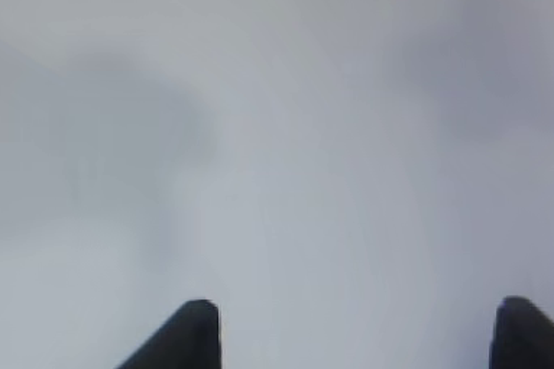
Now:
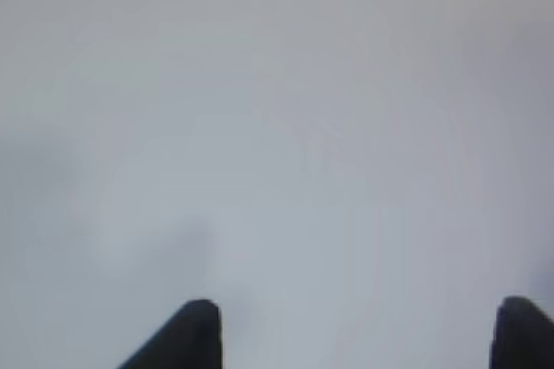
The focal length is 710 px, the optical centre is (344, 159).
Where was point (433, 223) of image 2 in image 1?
[272, 285]
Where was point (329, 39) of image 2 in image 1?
[103, 30]
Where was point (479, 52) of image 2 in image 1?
[323, 36]
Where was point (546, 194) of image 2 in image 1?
[414, 229]
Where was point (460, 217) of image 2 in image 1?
[308, 272]
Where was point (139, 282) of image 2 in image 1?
out of view
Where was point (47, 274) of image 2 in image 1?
out of view
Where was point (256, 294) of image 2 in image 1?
out of view
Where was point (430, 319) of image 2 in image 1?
out of view
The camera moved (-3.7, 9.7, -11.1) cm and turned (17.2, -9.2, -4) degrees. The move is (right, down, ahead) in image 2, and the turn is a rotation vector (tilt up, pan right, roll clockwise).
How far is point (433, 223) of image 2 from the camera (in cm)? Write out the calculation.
In image 1: (272, 285)
Lens distortion: small
With the camera's turn undone = (272, 285) rotated by (-17.2, 9.2, 4) degrees = (368, 522)
Parallax in y = 522 - 223 = 299 px
Pixels from centre = 522 - 159 = 363 px
Depth = (focal length × move down - pixels from centre × move ahead) / parallax = (710 × 9.7 - 363 × (-11.1)) / 299 = (6887 - (-4029.3)) / 299 = 10916.3 / 299 = 36.5 cm
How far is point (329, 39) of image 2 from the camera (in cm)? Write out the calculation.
In image 1: (103, 30)
Lens distortion: small
With the camera's turn undone = (103, 30) rotated by (-17.2, 9.2, 4) degrees = (229, 234)
Parallax in y = 234 - 39 = 195 px
Pixels from centre = 234 - 159 = 75 px
Depth = (focal length × move down - pixels from centre × move ahead) / parallax = (710 × 9.7 - 75 × (-11.1)) / 195 = (6887 - (-832.5)) / 195 = 7719.5 / 195 = 39.6 cm
